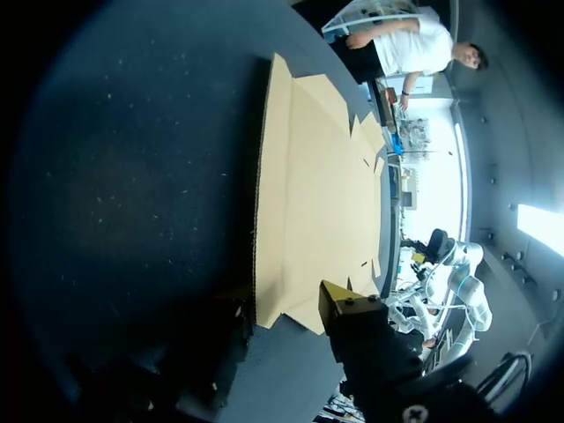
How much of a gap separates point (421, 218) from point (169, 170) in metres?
4.97

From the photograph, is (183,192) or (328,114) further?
(328,114)

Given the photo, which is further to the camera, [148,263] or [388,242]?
[388,242]

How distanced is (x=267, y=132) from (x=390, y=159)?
4510 mm

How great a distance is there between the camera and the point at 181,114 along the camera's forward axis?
6.2cm

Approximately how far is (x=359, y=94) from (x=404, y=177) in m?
4.49

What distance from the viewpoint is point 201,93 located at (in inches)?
2.68

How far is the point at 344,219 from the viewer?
0.726 ft

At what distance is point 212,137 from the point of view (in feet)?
0.25

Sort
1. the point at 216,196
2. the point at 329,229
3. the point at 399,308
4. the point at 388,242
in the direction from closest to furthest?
1. the point at 216,196
2. the point at 329,229
3. the point at 388,242
4. the point at 399,308

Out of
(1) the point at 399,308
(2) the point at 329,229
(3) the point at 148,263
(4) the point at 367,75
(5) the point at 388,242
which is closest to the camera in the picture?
(3) the point at 148,263

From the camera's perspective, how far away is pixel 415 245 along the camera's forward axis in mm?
555

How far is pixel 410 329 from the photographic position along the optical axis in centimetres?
135.5

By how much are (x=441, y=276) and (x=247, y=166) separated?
5.14m

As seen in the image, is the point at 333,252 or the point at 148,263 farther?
the point at 333,252

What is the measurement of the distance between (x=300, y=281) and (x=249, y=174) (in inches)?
3.61

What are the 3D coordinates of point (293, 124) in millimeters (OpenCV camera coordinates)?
(2, -70, 127)

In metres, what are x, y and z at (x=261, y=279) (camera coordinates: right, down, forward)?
(-0.014, 0.030, 0.087)

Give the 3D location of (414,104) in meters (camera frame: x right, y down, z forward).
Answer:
(2.991, -2.724, 3.070)

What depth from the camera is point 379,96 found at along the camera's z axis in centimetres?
109.4

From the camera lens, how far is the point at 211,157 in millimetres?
78

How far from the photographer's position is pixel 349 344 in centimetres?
6.2

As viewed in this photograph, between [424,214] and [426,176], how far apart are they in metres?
0.94
